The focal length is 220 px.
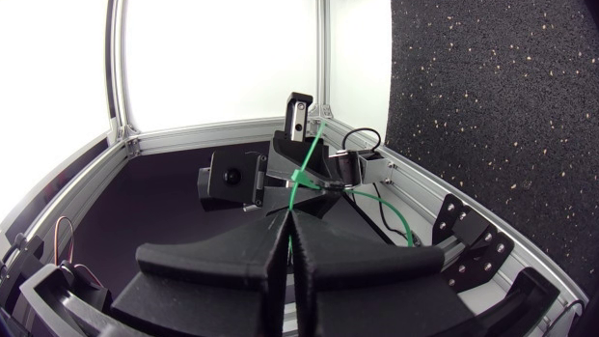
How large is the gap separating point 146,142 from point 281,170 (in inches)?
28.19

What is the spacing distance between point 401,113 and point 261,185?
0.37 m

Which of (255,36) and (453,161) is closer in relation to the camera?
(453,161)

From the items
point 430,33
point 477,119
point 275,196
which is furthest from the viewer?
point 430,33

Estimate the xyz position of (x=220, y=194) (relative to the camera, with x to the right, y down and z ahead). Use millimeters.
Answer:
(-73, 25, 193)

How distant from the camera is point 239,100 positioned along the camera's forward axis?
730 millimetres

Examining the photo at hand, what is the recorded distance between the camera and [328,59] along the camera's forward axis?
2.349 feet

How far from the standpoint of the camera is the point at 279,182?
0.613ft

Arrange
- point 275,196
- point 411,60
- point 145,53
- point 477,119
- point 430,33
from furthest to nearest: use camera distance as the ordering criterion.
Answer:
point 145,53 → point 411,60 → point 430,33 → point 477,119 → point 275,196

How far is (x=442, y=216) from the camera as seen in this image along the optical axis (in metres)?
0.32

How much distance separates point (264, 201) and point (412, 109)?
37.3 cm

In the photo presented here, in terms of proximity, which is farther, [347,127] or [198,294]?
[347,127]

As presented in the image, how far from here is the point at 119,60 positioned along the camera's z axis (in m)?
0.49

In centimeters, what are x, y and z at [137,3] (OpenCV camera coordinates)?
(-57.2, -57.4, 44.1)

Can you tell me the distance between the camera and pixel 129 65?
53.5 centimetres

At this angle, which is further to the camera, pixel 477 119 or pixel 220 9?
pixel 220 9

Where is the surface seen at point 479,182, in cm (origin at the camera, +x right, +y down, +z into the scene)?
(29.0, 2.7, 26.4)

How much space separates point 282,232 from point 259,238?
1.5cm

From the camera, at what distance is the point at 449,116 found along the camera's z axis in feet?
1.01

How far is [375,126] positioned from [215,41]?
23.07 inches

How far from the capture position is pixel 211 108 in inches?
27.89

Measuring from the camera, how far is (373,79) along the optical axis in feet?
1.68

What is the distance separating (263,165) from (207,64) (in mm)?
630
